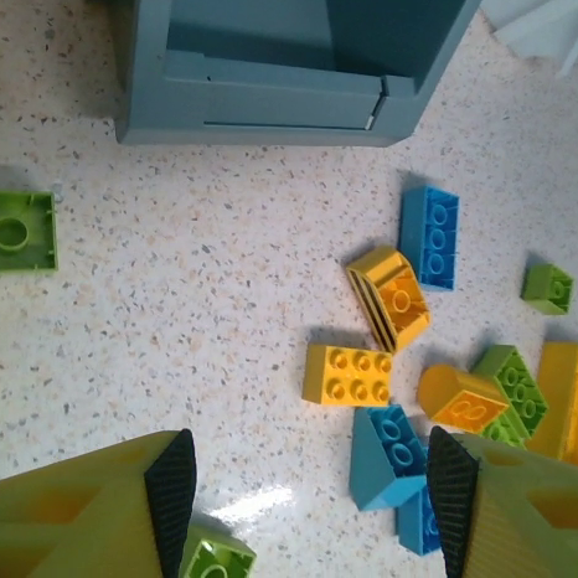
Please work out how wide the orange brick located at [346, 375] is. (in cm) About 3.2 cm.
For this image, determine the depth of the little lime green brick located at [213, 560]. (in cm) About 22.1 cm.
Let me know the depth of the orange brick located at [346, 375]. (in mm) About 267 mm.
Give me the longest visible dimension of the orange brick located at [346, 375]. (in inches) About 2.0 in.
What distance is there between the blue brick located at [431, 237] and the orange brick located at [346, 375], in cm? About 10.5 cm.
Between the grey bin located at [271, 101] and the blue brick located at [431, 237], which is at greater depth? The blue brick.
